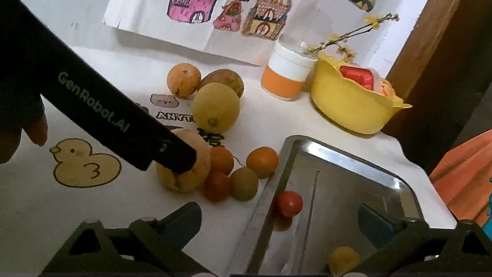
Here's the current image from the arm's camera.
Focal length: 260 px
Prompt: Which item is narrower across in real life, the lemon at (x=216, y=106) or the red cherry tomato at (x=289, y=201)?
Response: red cherry tomato

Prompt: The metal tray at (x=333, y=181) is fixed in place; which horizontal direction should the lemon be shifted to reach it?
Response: right

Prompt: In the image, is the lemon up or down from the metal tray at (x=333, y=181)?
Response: up

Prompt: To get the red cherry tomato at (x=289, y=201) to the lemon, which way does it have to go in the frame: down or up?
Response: up

